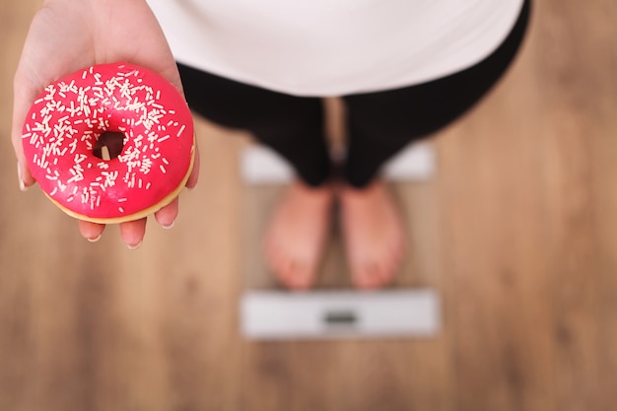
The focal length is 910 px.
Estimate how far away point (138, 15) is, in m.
0.864
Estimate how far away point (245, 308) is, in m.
1.374
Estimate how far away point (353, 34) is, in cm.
83.3
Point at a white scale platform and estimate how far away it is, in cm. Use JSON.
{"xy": [339, 303], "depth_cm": 136.8}
